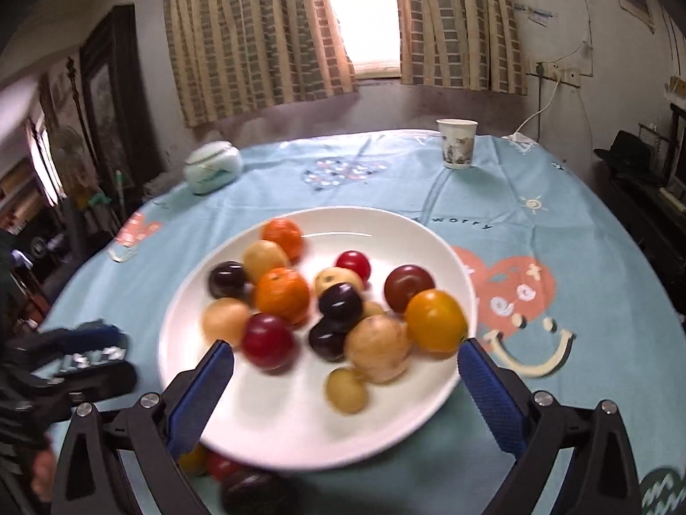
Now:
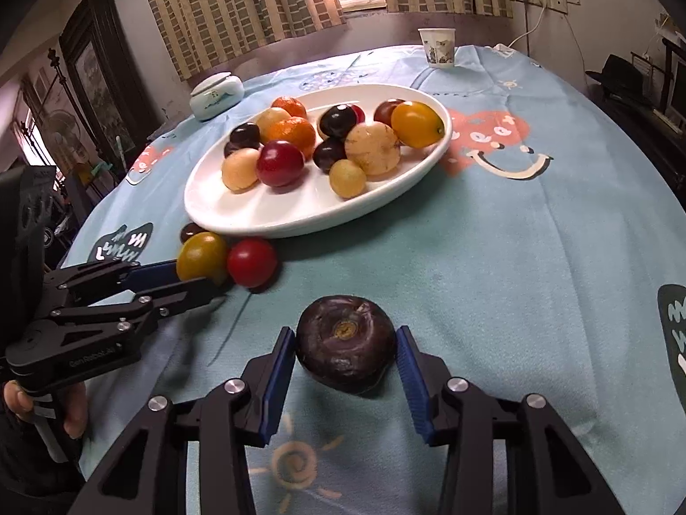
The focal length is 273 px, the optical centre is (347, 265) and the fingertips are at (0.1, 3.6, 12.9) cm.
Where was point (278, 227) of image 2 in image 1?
[259, 461]
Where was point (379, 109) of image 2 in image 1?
[391, 278]
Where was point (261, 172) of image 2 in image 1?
[245, 350]
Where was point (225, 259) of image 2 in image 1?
[202, 457]
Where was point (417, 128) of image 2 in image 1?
[437, 334]
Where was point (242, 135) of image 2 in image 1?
[227, 280]
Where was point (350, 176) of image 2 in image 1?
[351, 397]
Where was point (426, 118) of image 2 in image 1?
[449, 321]
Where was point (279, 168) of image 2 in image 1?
[266, 354]
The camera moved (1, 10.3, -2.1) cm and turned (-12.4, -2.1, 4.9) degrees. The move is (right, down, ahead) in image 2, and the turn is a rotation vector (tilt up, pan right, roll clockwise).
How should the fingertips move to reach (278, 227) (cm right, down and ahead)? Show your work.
In image 1: (259, 461)
Lens distortion: too large to triangulate
Depth: about 15.1 cm
Right of the camera: about -4.0 cm
Down from the camera: about -2.2 cm
From the fingertips = (right, down, depth) - fingertips = (-4.0, -2.2, 15.1) - (0.1, 3.6, 12.9) = (-4.1, -5.8, 2.2) cm
Is that point where the fingertips would close? no
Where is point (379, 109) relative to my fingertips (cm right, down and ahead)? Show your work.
In image 1: (391, 278)
Lens distortion: too large to triangulate
Depth: about 20.9 cm
Right of the camera: about 2.8 cm
Down from the camera: about -13.5 cm
From the fingertips = (right, down, depth) - fingertips = (2.8, -13.5, 20.9) - (0.1, 3.6, 12.9) = (2.7, -17.1, 8.0) cm
Is that point where the fingertips would close? no
